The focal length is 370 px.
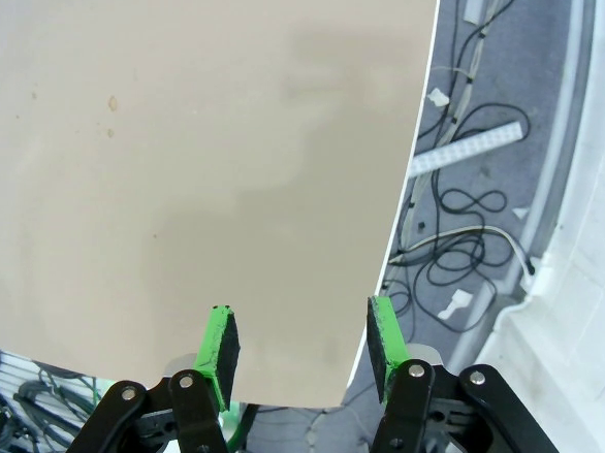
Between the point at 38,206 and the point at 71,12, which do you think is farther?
the point at 38,206

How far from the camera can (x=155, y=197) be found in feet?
0.905

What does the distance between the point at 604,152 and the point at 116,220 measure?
4.482ft

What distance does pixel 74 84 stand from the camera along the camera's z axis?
0.234m

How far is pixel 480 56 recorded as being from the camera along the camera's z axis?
1042mm

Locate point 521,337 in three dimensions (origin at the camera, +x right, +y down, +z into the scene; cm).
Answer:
(80.4, 40.1, 116.0)

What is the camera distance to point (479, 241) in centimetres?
125.9

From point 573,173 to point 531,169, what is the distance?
0.172 meters

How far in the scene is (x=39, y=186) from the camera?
262mm

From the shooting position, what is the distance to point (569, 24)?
3.236 ft

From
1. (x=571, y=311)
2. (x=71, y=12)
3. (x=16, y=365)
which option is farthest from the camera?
(x=571, y=311)

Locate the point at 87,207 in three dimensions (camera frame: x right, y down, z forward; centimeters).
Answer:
(-17.8, -1.6, 27.4)

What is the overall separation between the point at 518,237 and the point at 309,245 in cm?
127.2

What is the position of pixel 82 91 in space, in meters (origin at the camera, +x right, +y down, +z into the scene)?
(-0.167, -0.104, 0.237)

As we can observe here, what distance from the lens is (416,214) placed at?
3.922ft

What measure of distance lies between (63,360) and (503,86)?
135.4cm

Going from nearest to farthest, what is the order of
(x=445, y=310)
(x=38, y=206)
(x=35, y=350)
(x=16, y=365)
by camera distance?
1. (x=38, y=206)
2. (x=35, y=350)
3. (x=16, y=365)
4. (x=445, y=310)

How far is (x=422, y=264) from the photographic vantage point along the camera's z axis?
127.0 cm

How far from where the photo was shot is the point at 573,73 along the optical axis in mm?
1056

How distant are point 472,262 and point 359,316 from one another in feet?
3.668

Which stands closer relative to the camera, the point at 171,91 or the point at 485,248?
the point at 171,91

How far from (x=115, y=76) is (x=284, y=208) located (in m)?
0.165

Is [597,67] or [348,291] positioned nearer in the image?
[348,291]
